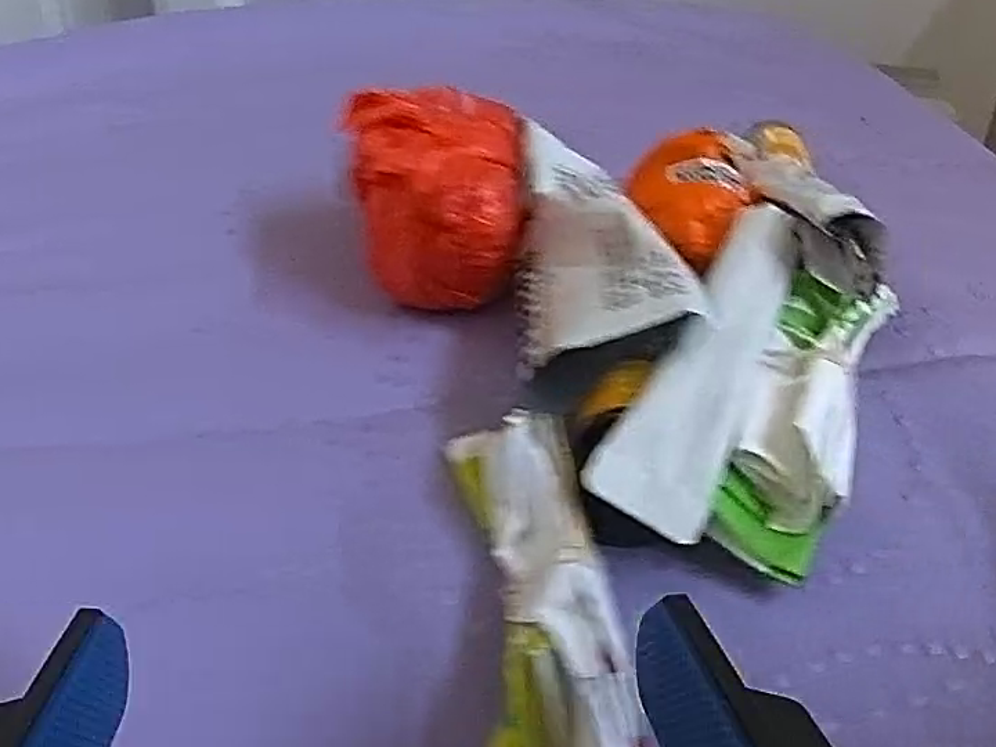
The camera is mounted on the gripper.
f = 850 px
In reality, the orange bag at pixel (440, 195) is 0.04 meters wide.
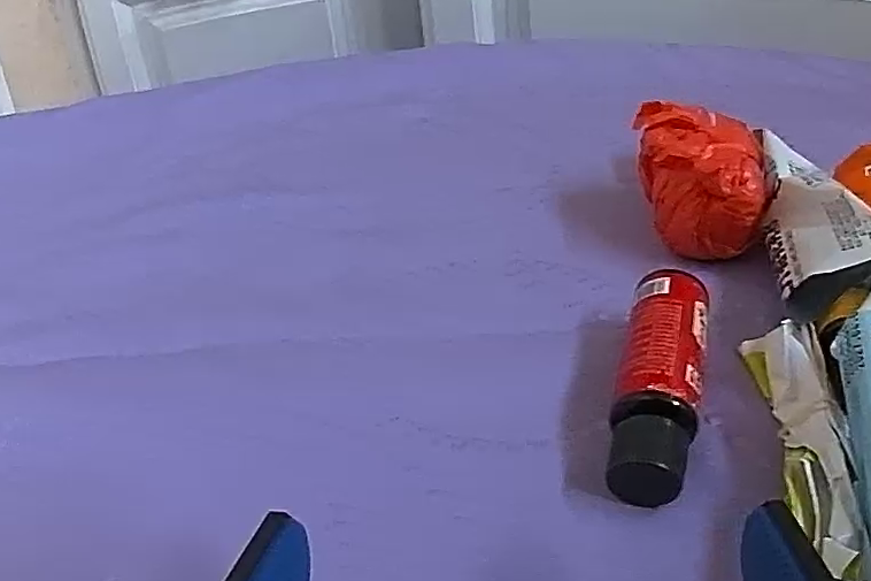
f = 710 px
In reality, the small red can at pixel (663, 353) is 0.02 meters wide.
